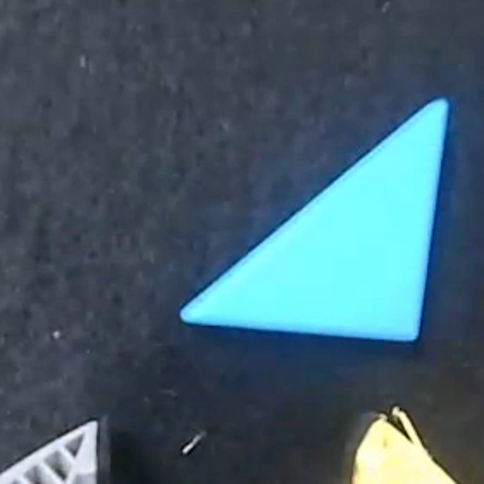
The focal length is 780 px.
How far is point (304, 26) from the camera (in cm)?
12.9
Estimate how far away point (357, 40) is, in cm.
12.9
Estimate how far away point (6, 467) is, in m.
0.139
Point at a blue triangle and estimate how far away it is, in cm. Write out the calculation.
Position in the image: (347, 255)
Edge pixels: (308, 203), (419, 335)
Span in the image = sqrt((419 - 308)^2 + (335 - 203)^2) = 172 px
True span: about 2.9 cm
Depth = focal length * true span / span in the image = 780 * 2.9 / 172 = 13.2 cm
